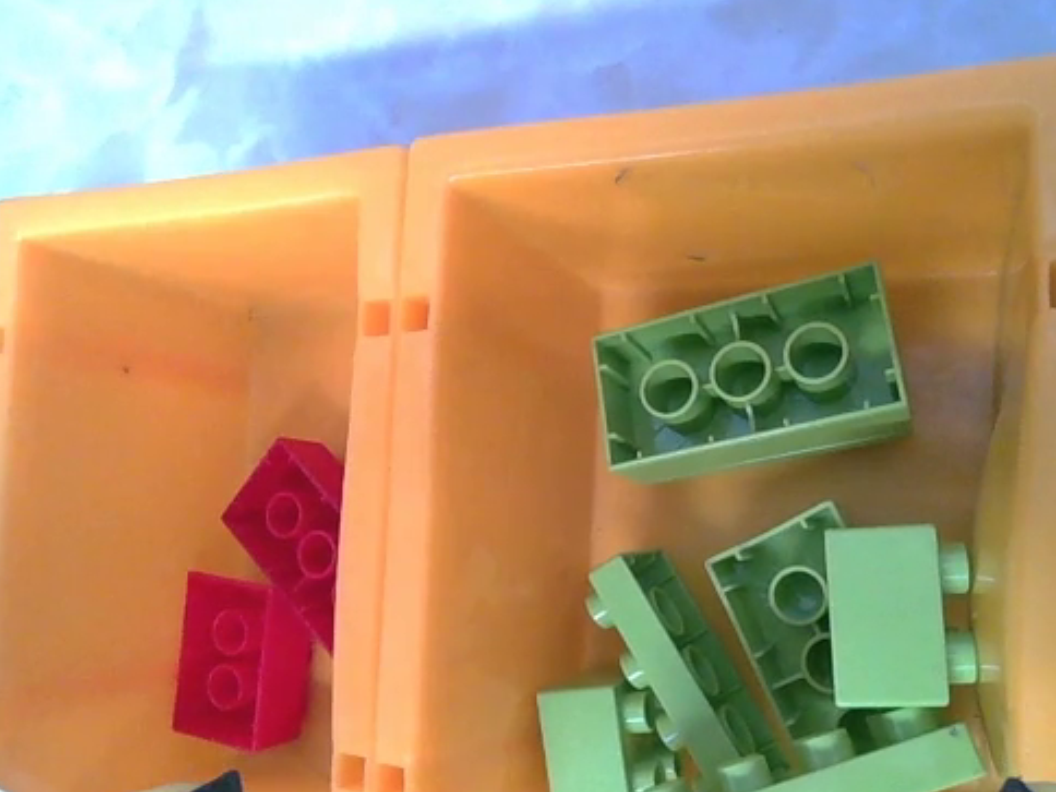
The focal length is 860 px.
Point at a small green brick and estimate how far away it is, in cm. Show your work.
Position in the image: (603, 753)
Opposite edges: (548, 763), (665, 747)
Apparent size = √((665 − 548)² + (763 − 747)²) = 118 px
Real size ≈ 2.7 cm
Distance = focal length × real size / apparent size = 860 × 2.7 / 118 = 19.7 cm
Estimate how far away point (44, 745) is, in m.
0.219
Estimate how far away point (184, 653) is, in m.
0.253
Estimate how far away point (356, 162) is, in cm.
17.1
